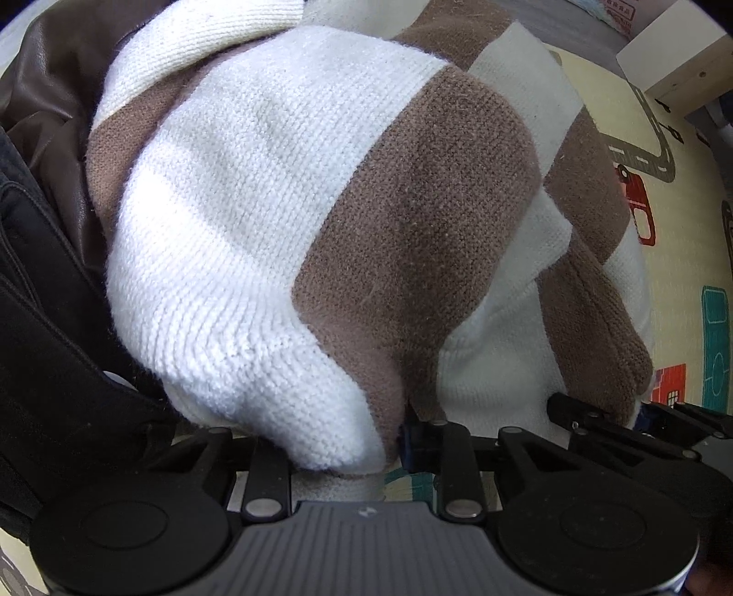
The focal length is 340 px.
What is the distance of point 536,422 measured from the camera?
0.144 meters

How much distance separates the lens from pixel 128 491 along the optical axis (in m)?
0.053

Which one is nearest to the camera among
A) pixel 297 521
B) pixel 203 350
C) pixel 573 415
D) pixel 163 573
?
pixel 163 573

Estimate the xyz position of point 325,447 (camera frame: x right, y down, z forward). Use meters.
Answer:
(-0.011, 0.034, 0.084)

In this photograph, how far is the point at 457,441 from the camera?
0.086m

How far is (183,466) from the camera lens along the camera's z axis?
76mm

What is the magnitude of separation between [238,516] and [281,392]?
33mm

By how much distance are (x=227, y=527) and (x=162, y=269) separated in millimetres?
66

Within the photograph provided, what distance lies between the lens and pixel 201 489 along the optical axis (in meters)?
0.060

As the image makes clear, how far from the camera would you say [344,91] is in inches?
3.10

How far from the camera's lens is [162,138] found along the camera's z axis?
0.082 m

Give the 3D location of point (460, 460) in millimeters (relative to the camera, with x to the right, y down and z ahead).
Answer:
(23, 35, 76)

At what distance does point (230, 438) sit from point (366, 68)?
0.112 m

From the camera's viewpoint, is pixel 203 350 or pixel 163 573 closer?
pixel 163 573

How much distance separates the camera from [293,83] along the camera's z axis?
0.255 feet

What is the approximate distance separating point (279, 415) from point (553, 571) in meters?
0.070

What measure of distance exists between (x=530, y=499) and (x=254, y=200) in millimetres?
97

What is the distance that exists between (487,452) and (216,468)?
7.3cm

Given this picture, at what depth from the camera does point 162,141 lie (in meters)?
0.082

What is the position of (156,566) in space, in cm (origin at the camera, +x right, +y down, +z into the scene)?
(-3.4, 4.0, 3.6)

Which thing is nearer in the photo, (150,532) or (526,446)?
(150,532)

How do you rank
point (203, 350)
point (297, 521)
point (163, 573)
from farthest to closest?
point (203, 350), point (297, 521), point (163, 573)

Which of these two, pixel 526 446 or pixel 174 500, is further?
pixel 526 446
